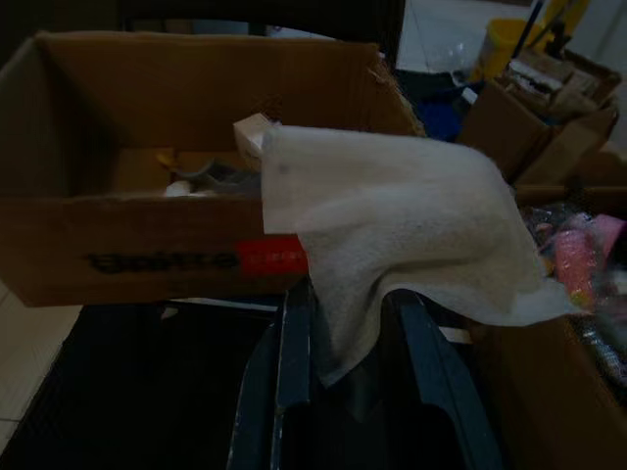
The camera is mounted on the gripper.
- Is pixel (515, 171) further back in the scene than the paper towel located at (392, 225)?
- Yes.
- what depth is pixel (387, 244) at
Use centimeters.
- About 9.4 centimeters.
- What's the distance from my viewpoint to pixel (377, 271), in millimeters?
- Roughly 94 millimeters.
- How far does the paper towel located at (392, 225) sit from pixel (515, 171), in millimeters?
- Approximately 1106 millimeters.
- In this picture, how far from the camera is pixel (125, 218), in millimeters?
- Roughly 317 millimeters.
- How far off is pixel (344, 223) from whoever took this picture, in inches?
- 3.8 inches.
